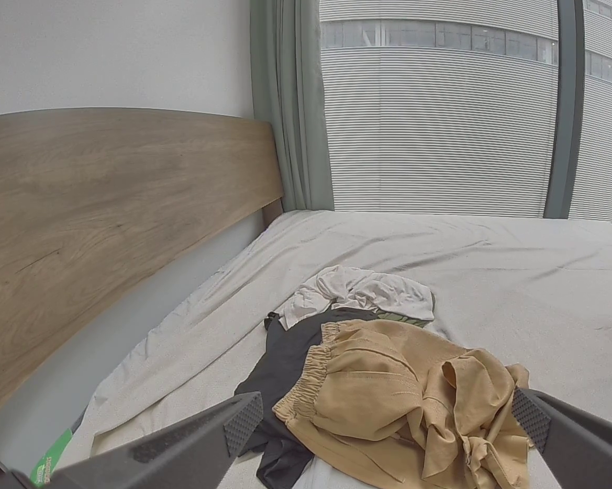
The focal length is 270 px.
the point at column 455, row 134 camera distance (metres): 1.255
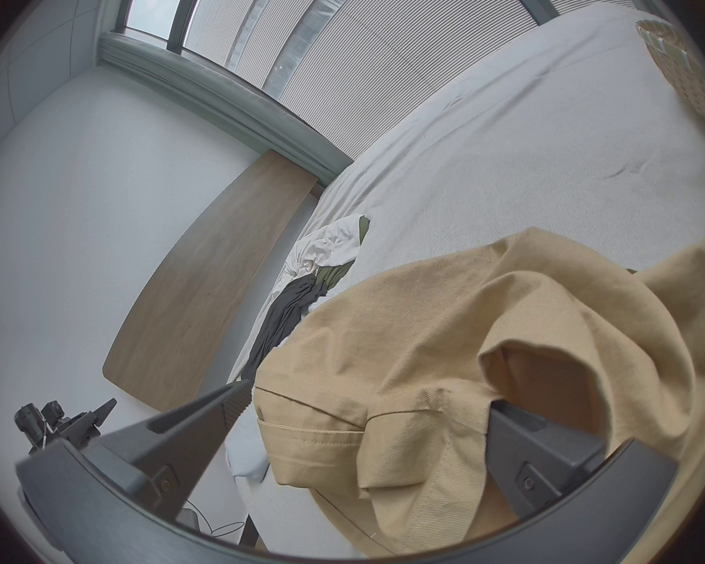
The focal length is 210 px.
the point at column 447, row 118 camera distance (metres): 0.399
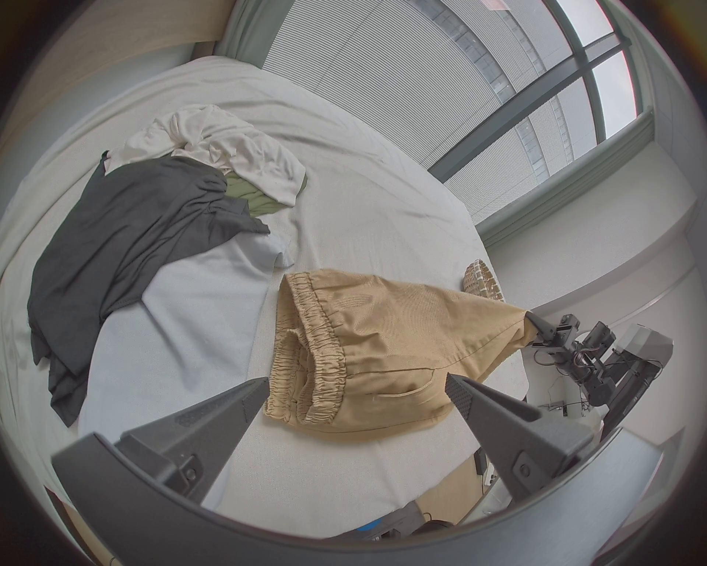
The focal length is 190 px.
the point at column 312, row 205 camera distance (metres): 0.350
